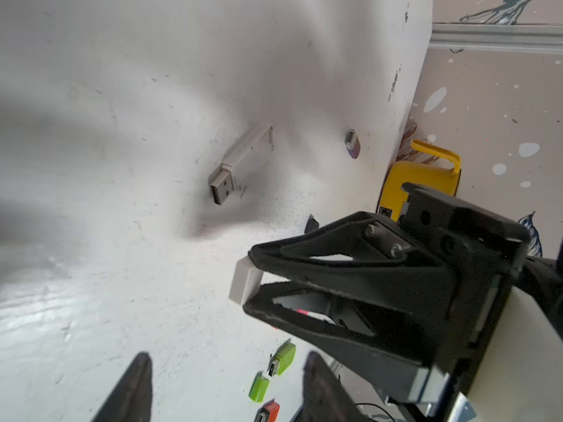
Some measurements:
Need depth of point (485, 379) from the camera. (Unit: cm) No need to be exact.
16 cm
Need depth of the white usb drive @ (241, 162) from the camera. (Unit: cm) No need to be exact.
17 cm
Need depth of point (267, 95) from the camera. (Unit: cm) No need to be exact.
19 cm
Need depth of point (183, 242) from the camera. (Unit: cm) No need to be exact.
15 cm
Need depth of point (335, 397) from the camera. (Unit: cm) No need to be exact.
8 cm
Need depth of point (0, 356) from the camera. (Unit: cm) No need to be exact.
9 cm
